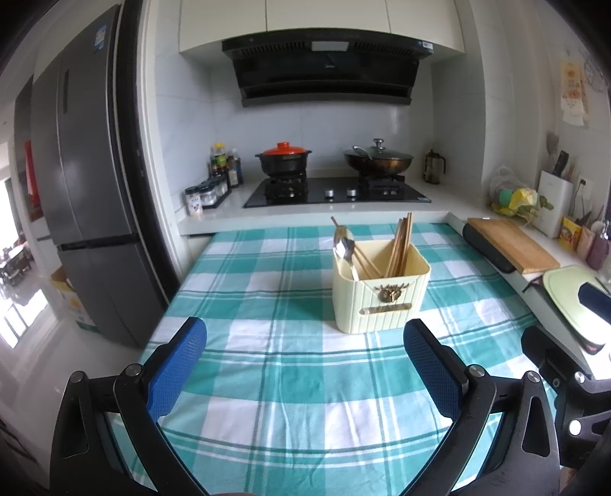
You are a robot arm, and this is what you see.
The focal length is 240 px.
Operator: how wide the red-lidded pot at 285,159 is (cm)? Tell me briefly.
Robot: 20.0 cm, roughly.
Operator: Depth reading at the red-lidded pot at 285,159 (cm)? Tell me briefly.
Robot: 91.7 cm, roughly.
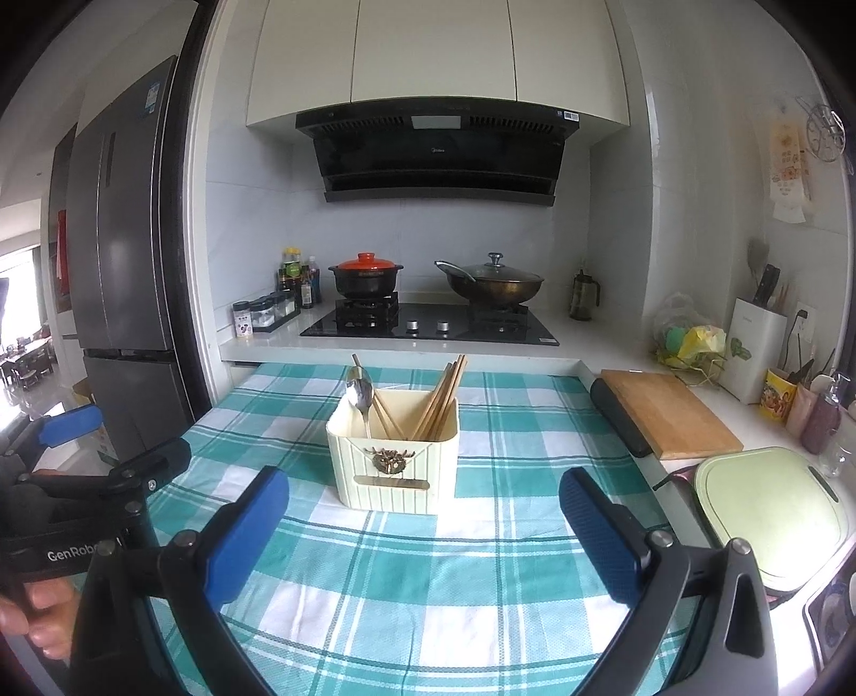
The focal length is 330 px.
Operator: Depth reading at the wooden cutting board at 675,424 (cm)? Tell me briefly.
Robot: 44.9 cm, roughly.
